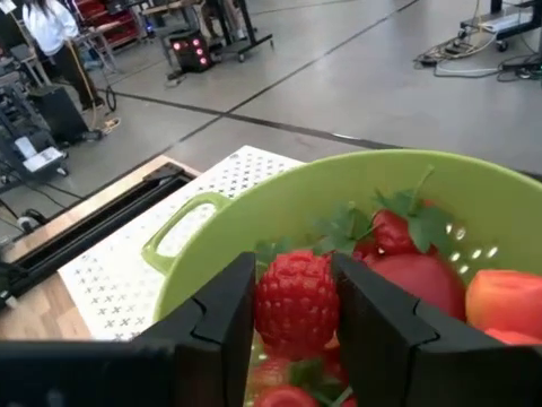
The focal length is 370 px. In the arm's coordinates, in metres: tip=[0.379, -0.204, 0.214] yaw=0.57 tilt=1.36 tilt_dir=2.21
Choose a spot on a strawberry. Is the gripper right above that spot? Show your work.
Strawberry: pixel (295, 299)
Going straight down, the gripper lands at: (293, 267)
Gap right in the picture: about 0.000 m
Gap up in the picture: about -0.018 m
Picture right, in the arm's axes = (cos(yaw), sin(yaw)) = (cos(0.57), sin(0.57)) = (0.842, 0.540)
Picture up, in the arm's axes = (-sin(yaw), cos(yaw)) = (-0.540, 0.842)
Move = gap right * picture right + gap up * picture up = 0.000 * (0.842, 0.540) + (-0.018) * (-0.540, 0.842) = (0.010, -0.015) m
New position = tip + move = (0.379, -0.204) + (0.010, -0.015) = (0.389, -0.219) m
Distance to move = sqrt(0.010^2 + (-0.015)^2) = 0.018 m
Lined up (within 0.02 m)? 0.018 < 0.02, so yes
